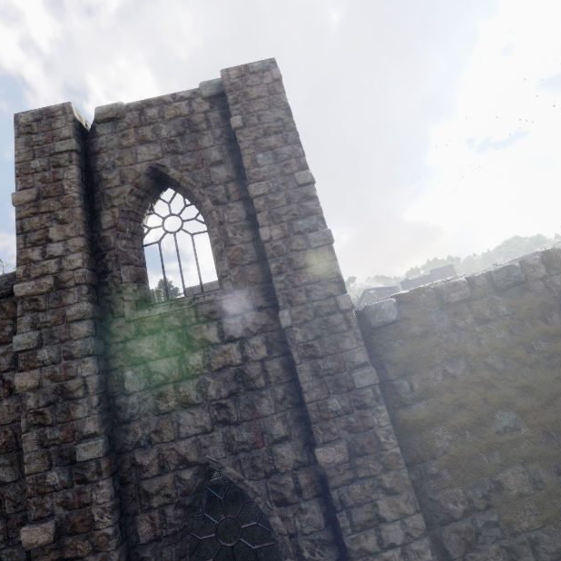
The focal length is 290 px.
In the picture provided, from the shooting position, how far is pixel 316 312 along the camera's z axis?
5275 mm

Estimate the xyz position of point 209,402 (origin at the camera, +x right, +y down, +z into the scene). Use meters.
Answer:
(-1.27, 2.19, 5.22)

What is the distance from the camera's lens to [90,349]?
5.13 m

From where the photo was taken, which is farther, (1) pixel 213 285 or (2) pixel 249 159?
(1) pixel 213 285

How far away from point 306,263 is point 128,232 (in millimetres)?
3812

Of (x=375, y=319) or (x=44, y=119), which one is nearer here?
(x=375, y=319)

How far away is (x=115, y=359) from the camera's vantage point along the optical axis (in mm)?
5439

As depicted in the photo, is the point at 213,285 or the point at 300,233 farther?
the point at 213,285

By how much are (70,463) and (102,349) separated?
1814 millimetres

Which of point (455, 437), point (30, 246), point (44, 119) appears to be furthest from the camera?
point (44, 119)

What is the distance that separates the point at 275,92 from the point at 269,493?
7.90 m

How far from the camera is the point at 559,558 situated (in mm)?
4612

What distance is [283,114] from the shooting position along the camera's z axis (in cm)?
630

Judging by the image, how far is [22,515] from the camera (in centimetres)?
492

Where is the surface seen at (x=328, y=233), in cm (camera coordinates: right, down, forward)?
(92, -90, 560)

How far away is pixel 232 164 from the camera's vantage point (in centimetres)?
640

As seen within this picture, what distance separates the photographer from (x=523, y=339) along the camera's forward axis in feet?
17.6

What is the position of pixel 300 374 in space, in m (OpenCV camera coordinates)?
(0.34, 1.63, 5.02)

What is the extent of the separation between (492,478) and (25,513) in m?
7.90

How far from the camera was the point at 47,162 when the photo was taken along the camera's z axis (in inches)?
243

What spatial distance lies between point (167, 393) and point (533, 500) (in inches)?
256

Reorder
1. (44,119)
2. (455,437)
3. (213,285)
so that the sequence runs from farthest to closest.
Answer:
(213,285)
(44,119)
(455,437)

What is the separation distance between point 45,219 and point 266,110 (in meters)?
5.04
